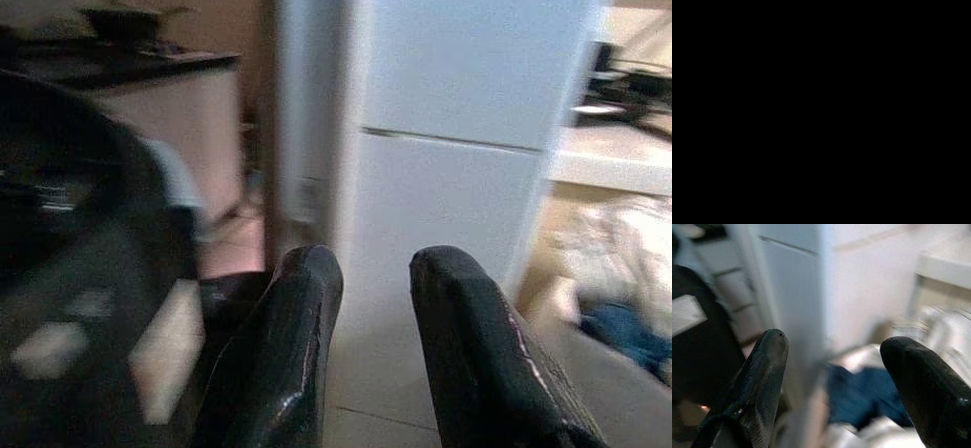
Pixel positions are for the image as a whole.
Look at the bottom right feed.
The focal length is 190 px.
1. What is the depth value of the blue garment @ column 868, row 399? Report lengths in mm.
Around 198 mm.
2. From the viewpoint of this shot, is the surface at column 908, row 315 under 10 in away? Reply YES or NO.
NO
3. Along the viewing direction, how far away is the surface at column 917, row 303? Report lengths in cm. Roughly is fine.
Looks like 35 cm.
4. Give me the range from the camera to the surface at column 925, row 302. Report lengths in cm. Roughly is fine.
Somewhere near 33 cm.
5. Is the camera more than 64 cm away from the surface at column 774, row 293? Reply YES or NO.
NO
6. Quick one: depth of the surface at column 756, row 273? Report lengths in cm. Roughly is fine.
The camera is 28 cm from the surface at column 756, row 273.
